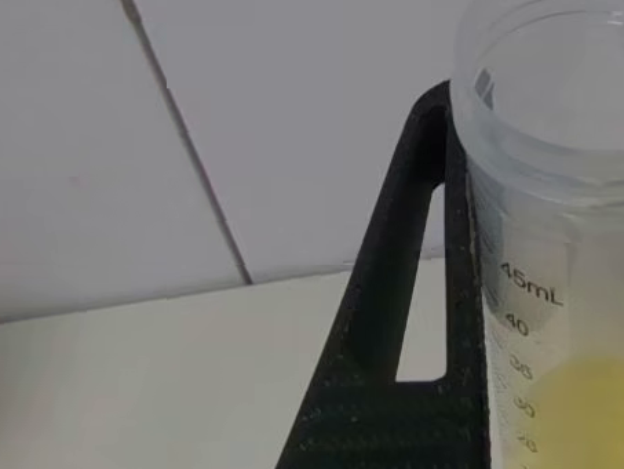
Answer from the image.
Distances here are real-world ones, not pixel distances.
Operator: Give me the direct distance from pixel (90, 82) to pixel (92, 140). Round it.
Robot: 3 cm
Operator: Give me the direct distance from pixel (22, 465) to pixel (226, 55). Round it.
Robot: 20 cm
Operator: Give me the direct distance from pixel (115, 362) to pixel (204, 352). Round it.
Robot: 4 cm
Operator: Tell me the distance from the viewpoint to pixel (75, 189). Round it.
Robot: 44 cm
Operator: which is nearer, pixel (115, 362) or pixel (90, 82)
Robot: pixel (90, 82)
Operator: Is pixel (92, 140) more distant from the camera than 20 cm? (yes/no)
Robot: yes
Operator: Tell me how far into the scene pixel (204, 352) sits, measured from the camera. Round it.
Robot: 45 cm
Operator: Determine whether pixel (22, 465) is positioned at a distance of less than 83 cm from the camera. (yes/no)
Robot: yes
